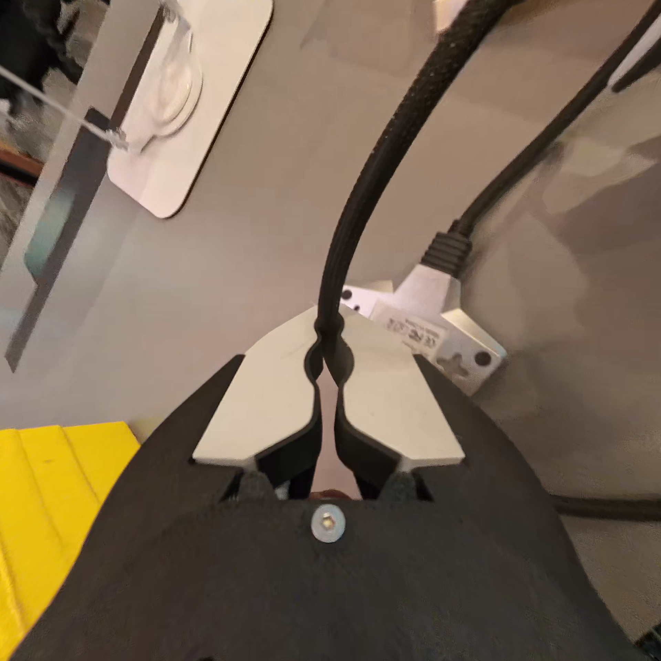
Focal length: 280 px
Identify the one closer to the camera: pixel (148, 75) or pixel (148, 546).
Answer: pixel (148, 546)
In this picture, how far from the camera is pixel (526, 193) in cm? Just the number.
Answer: 14.9
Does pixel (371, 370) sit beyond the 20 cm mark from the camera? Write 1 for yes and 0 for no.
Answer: 0
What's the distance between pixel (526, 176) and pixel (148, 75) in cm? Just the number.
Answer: 41.4
